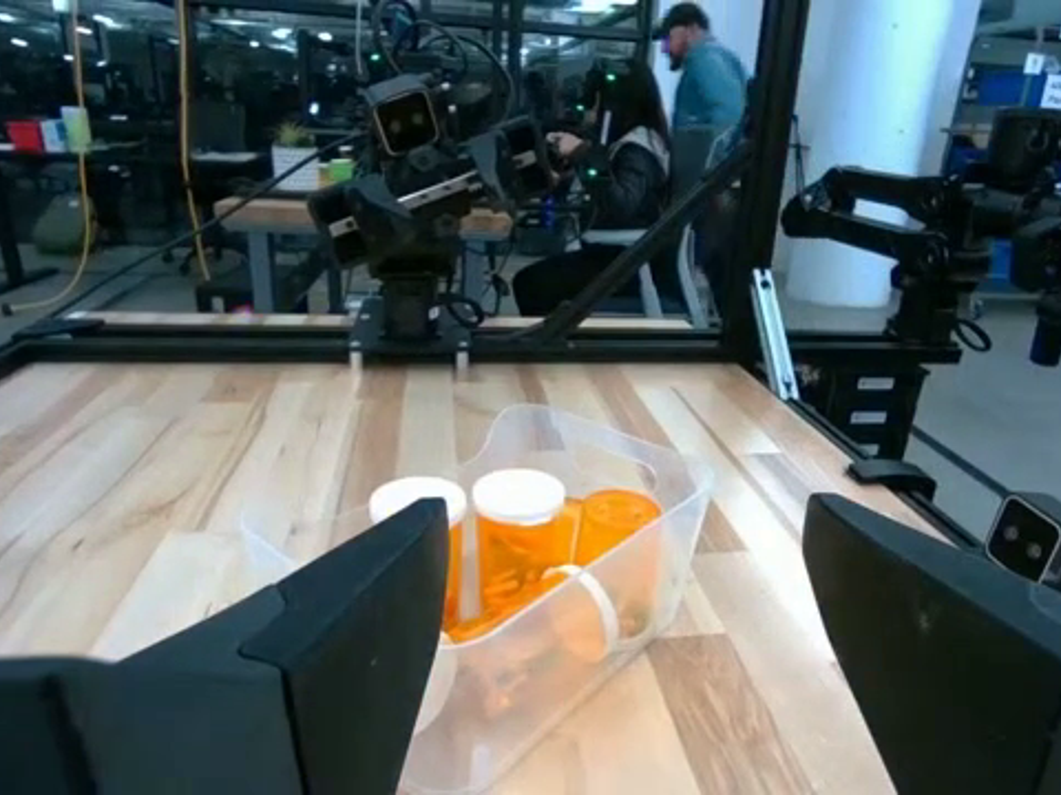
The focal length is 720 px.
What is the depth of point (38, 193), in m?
3.646
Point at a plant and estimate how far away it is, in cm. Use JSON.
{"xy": [290, 135], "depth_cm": 241.4}
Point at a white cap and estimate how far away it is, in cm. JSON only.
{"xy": [516, 495], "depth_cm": 36.1}
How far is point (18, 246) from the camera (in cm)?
370.4
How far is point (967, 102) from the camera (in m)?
3.760
